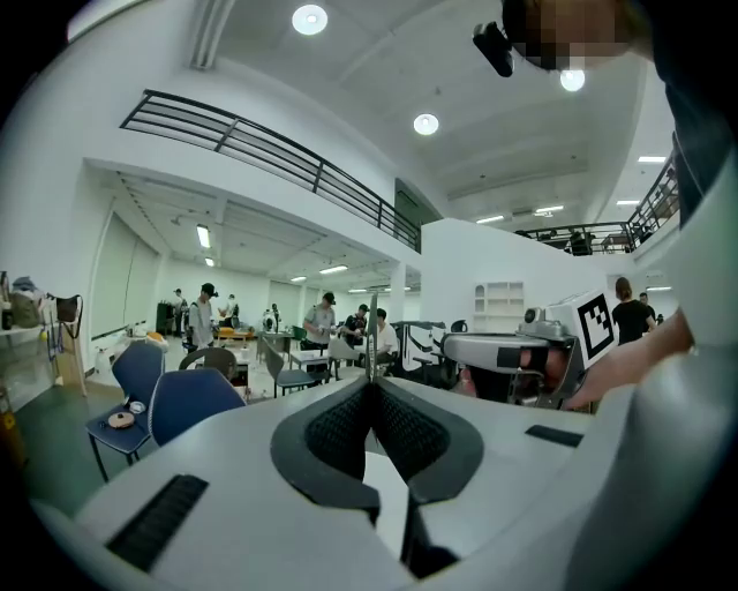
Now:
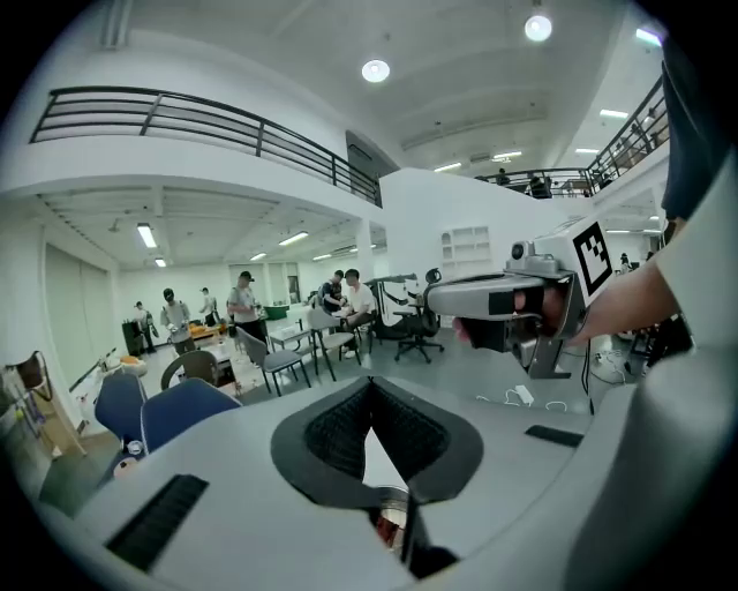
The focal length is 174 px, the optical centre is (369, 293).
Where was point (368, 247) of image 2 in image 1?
[401, 289]
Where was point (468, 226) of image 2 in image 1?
[503, 281]
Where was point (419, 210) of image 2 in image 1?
[456, 260]
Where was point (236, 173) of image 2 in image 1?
[293, 204]
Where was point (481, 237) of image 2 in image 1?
[515, 293]
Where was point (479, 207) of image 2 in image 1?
[516, 262]
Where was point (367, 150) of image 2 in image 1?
[413, 198]
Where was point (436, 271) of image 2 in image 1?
[463, 323]
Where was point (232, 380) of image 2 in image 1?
[244, 384]
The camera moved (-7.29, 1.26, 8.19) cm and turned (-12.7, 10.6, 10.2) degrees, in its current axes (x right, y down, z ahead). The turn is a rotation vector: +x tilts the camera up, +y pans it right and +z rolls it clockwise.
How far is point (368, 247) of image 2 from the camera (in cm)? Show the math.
In image 1: (401, 289)
Lens distortion: small
Corrected for the turn = (401, 289) rotated by (12.7, -10.6, -10.2) degrees = (364, 247)
Disparity in x = 364 − 368 = -4 px, too small to triangulate
Depth ≈ 425.9 cm
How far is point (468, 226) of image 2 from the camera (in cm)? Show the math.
In image 1: (503, 281)
Lens distortion: too large to triangulate
Depth ≈ 351.4 cm
